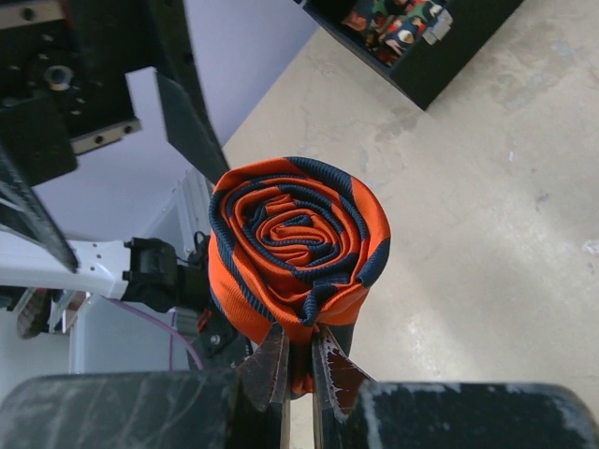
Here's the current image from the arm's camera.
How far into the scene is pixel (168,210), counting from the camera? approximately 85.8 cm
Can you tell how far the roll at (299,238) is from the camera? approximately 14.1 cm
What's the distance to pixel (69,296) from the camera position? approximately 113.6 cm
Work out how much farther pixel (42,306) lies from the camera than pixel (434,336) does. approximately 129.8 cm
